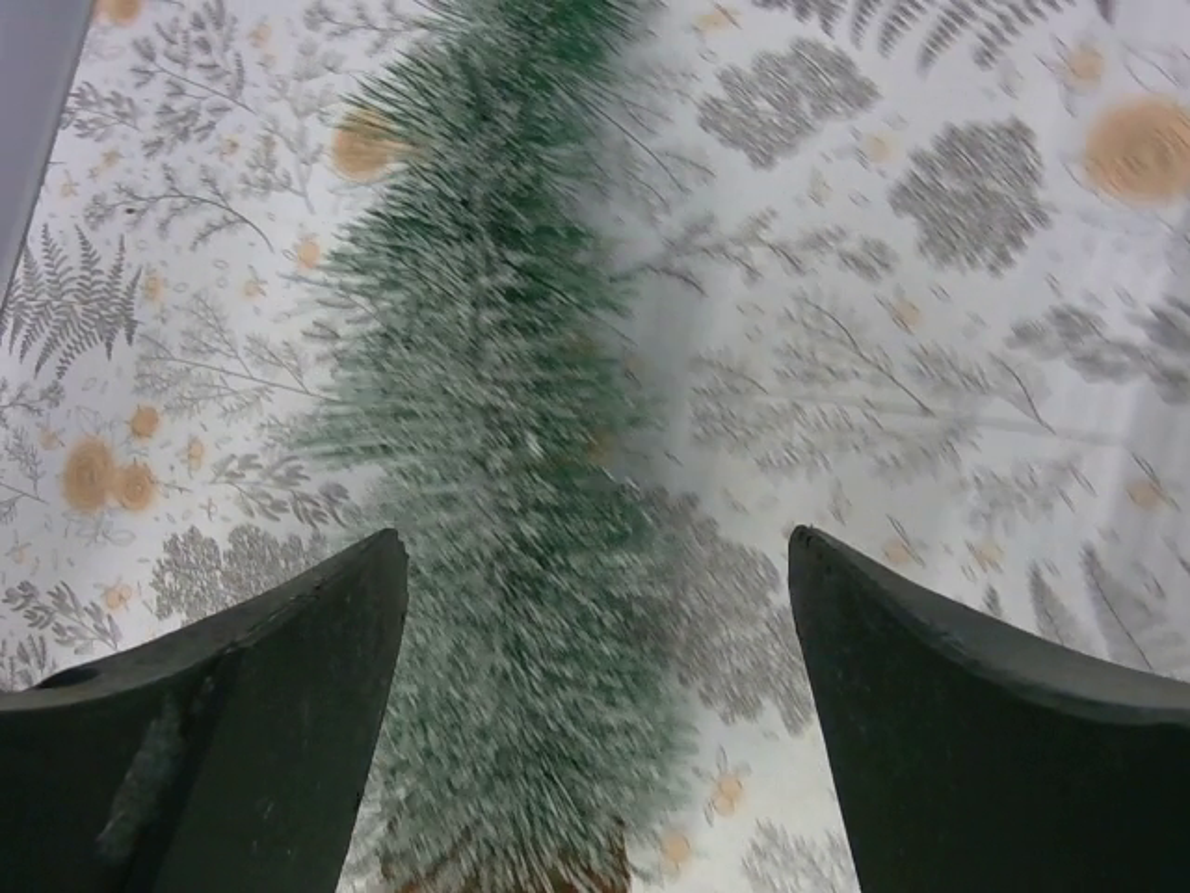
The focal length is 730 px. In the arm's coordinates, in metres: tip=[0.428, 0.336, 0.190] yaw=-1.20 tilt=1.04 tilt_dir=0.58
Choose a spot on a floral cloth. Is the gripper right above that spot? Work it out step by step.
Floral cloth: at (899, 218)
Spot straight below the gripper: (739, 550)
Gap right in the picture: about 0.072 m
Gap up in the picture: about 0.134 m
Picture right, in the arm's axes = (cos(yaw), sin(yaw)) = (cos(-1.20), sin(-1.20)) = (0.362, -0.932)
Picture up, in the arm's axes = (-sin(yaw), cos(yaw)) = (0.932, 0.362)
Move = gap right * picture right + gap up * picture up = 0.072 * (0.362, -0.932) + 0.134 * (0.932, 0.362) = (0.151, -0.019) m
New position = tip + move = (0.428, 0.336) + (0.151, -0.019) = (0.579, 0.317) m
Distance to move = sqrt(0.151^2 + (-0.019)^2) = 0.152 m
Lined up (within 0.02 m)? 0.152 >= 0.02, so no
